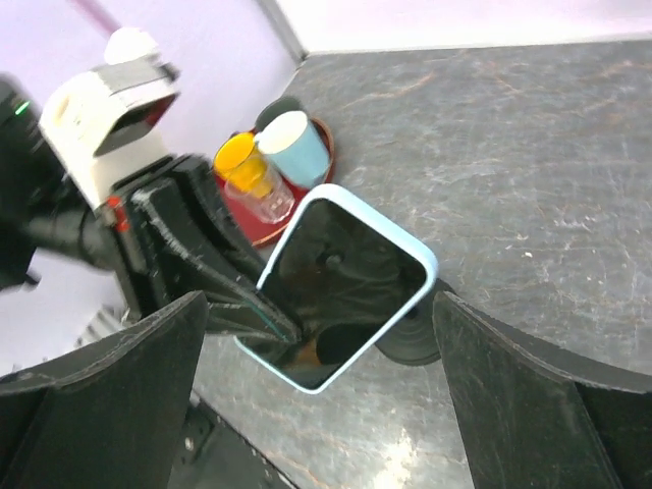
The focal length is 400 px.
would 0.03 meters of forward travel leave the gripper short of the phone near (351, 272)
yes
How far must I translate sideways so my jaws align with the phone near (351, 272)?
right 0.016 meters
